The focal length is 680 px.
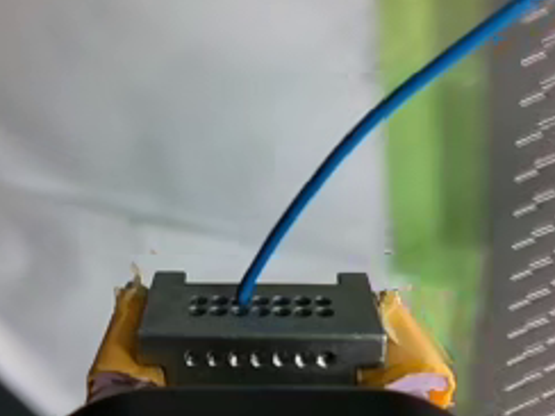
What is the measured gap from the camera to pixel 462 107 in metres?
0.35

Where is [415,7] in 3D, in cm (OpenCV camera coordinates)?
(6.5, -9.5, 33.1)

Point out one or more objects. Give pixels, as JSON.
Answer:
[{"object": "connector", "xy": [262, 321]}]

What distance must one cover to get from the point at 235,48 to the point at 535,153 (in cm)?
16.4

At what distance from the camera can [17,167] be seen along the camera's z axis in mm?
489

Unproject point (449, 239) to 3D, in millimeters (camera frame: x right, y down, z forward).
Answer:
(95, 18, 383)

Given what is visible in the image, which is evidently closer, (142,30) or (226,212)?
(142,30)

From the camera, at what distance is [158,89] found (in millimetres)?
406

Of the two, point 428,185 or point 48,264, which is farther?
point 48,264

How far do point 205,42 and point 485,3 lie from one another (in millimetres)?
147

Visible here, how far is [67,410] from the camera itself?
2.071 feet

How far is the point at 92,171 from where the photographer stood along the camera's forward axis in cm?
46.2

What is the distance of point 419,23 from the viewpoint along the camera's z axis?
33.4cm

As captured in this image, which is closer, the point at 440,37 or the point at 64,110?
the point at 440,37

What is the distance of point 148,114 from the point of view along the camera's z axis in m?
0.42

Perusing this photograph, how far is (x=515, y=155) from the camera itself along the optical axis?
34.8cm

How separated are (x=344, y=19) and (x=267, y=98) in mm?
63

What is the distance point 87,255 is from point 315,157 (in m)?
0.21
